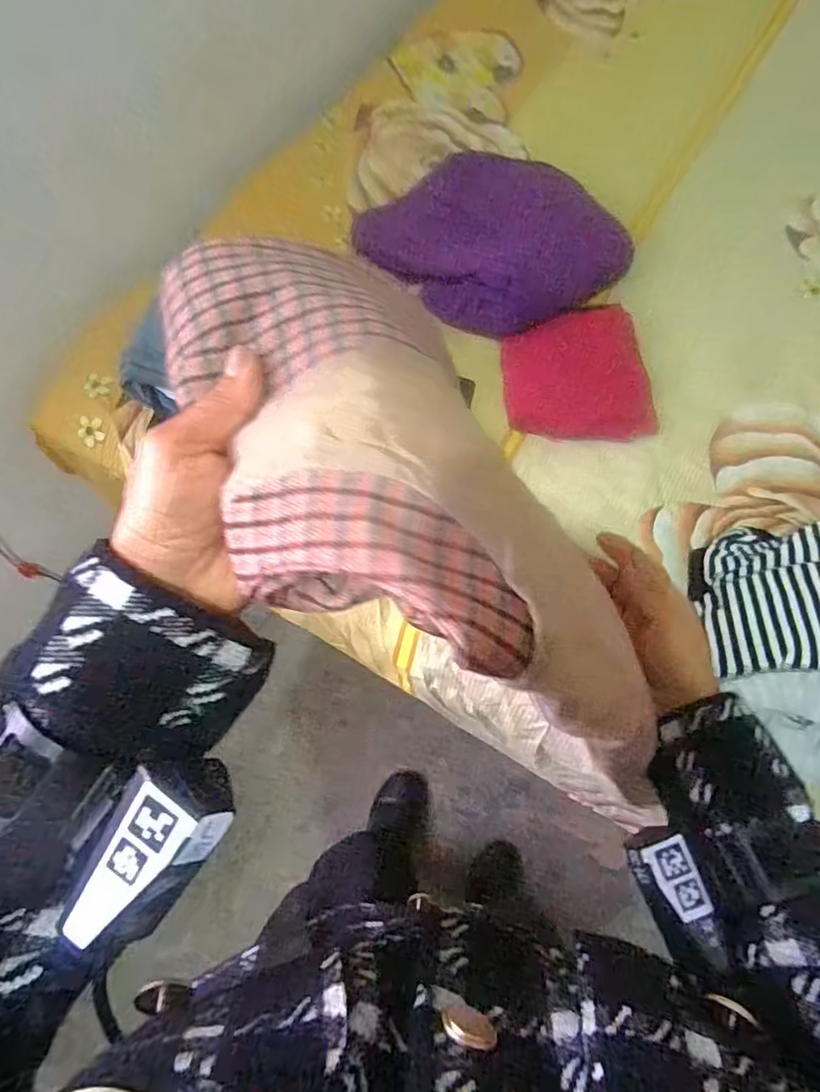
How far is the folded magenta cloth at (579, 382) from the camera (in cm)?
72.5
